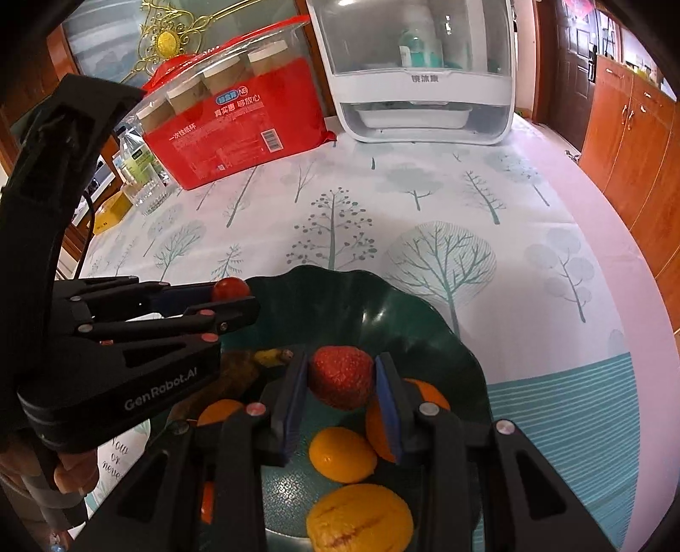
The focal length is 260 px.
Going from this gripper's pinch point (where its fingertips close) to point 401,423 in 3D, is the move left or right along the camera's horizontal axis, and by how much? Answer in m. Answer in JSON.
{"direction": "right", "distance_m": 0.018}

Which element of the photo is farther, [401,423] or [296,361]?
[296,361]

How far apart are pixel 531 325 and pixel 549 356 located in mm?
28

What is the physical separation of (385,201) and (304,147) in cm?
19.4

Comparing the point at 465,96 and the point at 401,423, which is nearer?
the point at 401,423

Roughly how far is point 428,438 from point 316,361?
6.2 cm

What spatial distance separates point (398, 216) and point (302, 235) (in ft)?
0.312

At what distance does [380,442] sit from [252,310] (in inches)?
4.22

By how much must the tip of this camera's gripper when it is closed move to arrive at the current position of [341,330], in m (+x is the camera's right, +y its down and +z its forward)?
(-0.001, -0.011, 0.045)

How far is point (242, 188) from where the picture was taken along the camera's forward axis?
341 mm

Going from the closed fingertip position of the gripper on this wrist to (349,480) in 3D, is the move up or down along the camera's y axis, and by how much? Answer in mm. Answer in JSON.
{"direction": "down", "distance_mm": 60}

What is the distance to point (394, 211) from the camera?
0.243 metres

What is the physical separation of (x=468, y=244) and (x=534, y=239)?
2.89 inches

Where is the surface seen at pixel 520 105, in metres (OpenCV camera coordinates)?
(1.977, -2.062, 1.768)

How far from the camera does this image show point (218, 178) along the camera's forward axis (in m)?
0.380

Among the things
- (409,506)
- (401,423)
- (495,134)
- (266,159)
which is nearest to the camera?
(401,423)

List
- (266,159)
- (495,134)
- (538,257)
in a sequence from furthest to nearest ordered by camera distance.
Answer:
1. (266,159)
2. (495,134)
3. (538,257)

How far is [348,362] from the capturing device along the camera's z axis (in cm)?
11.3

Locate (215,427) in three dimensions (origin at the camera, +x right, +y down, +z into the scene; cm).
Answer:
(-4.3, 4.6, 7.3)

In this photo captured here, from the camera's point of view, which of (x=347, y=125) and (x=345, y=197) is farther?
(x=347, y=125)

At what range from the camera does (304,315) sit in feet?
0.605

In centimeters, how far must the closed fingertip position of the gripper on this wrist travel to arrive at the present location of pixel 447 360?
6.0

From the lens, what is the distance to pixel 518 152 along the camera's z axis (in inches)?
10.62

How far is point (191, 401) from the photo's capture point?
13.8 centimetres

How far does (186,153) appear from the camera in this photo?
0.322 meters

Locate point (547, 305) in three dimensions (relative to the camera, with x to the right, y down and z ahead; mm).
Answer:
(162, 11, 157)

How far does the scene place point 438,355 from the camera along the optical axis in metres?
0.141
